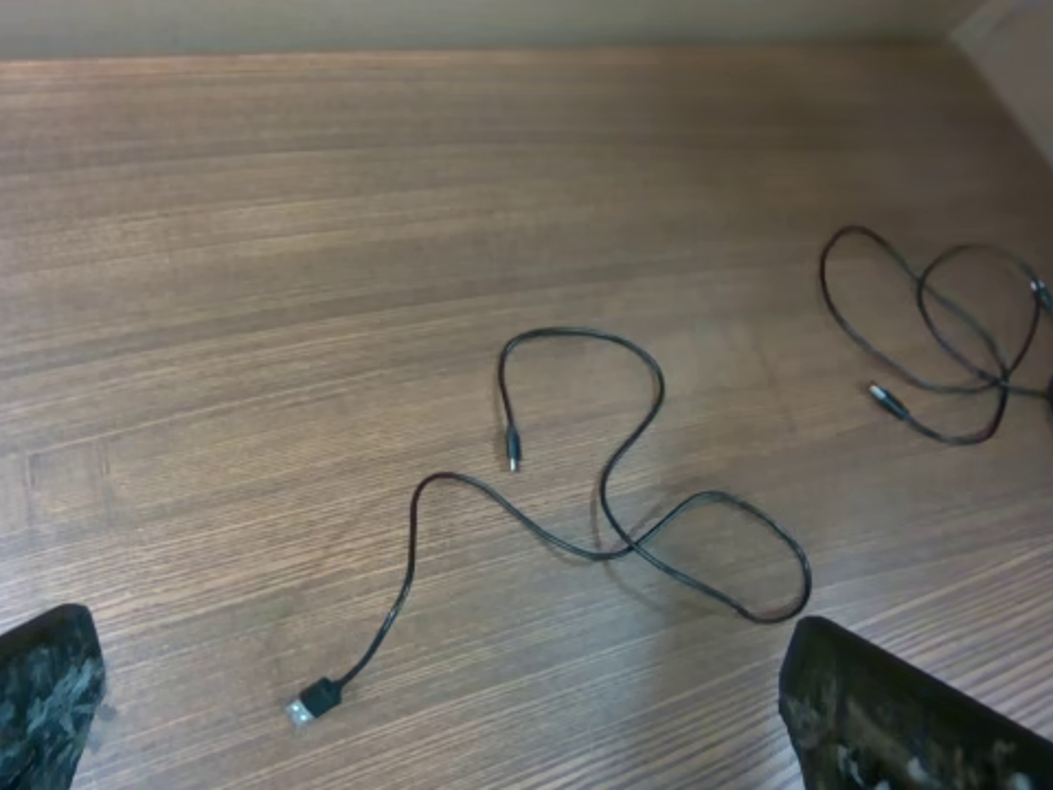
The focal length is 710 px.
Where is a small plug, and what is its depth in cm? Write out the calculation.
Pixel: (321, 698)
Edges: (290, 717), (338, 685)
Apparent size = √((338 - 290)² + (717 - 685)²) = 58 px
Physical size ≈ 2.7 cm
Depth = focal length × physical size / apparent size = 710 × 2.7 / 58 = 33.1 cm
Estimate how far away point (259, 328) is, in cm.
43.5
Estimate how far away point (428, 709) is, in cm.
36.7
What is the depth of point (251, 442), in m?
0.403
